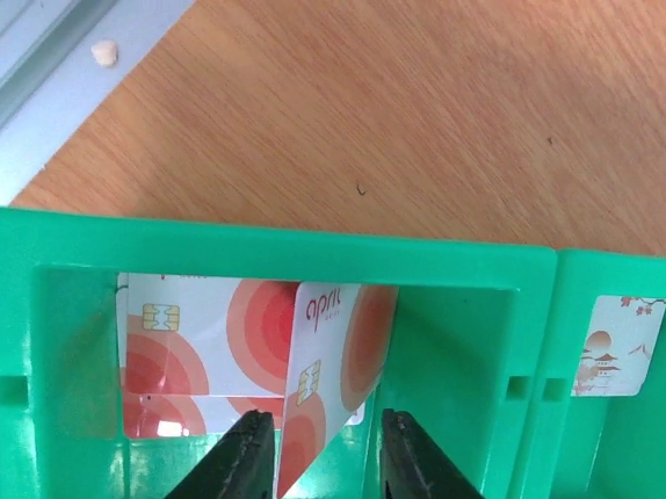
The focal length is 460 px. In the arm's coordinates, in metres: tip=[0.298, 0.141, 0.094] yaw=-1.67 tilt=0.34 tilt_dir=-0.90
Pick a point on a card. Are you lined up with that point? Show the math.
Card: pixel (625, 322)
Where the gripper would land: (310, 398)
Offset right in the picture ~ 0.144 m
Offset up in the picture ~ -0.007 m, after correcting for the viewing angle (in raw pixels, the point is above the landing spot)
Picture right, in the arm's axes = (cos(yaw), sin(yaw)) = (cos(-1.67), sin(-1.67)) = (-0.099, -0.995)
Picture up, in the arm's axes = (-sin(yaw), cos(yaw)) = (0.995, -0.099)
Move = offset right * picture right + offset up * picture up = 0.144 * (-0.099, -0.995) + (-0.007) * (0.995, -0.099) = (-0.021, -0.143) m
Target = tip + move = (0.298, 0.141) + (-0.021, -0.143) = (0.277, -0.002) m
Length of the move = sqrt((-0.021)**2 + (-0.143)**2) = 0.145 m
Lined up (within 0.02 m)? 0.145 >= 0.02, so no
